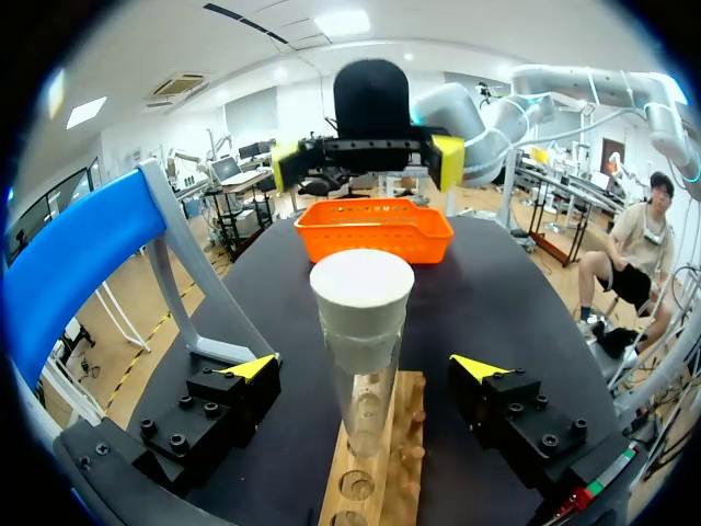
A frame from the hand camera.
the spot at pixel (237, 212)/the spot at pixel (411, 426) farther from lens: the spot at pixel (237, 212)
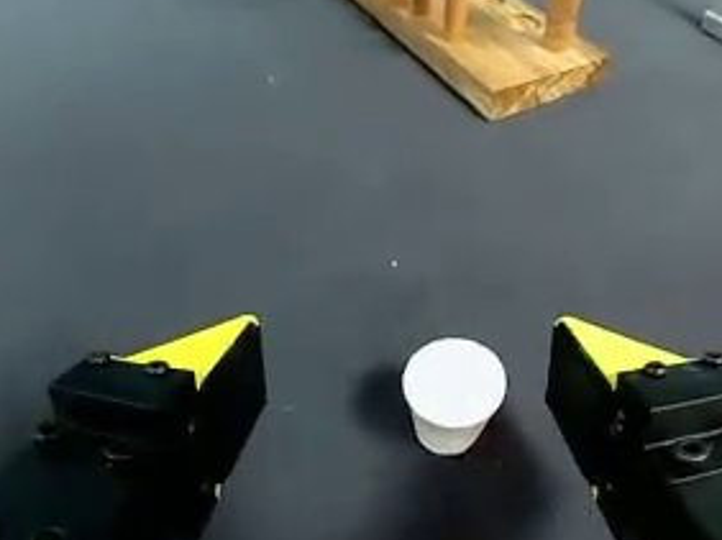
the white stopper at (454, 395)/the spot at pixel (29, 136) farther from lens: the spot at pixel (29, 136)
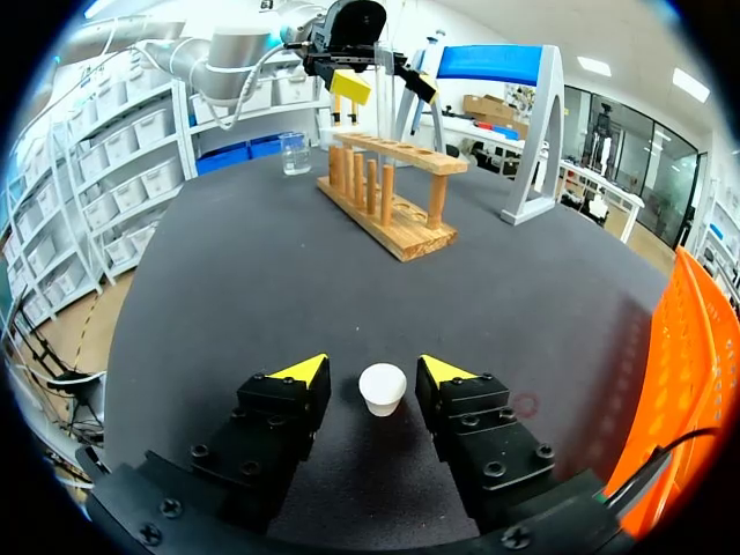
the spot at pixel (401, 139)/the stopper at (382, 392) farther from lens: the spot at pixel (401, 139)
